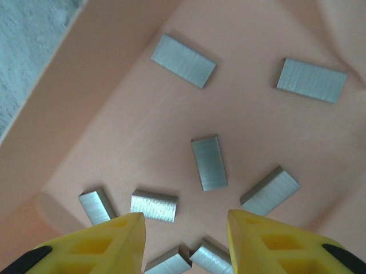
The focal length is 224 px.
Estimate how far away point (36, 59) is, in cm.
10.8
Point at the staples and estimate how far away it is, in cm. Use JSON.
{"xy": [210, 162], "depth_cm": 10.7}
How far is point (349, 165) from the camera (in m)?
0.103
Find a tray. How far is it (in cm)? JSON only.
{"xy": [103, 103], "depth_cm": 10.9}
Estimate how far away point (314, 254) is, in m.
0.059
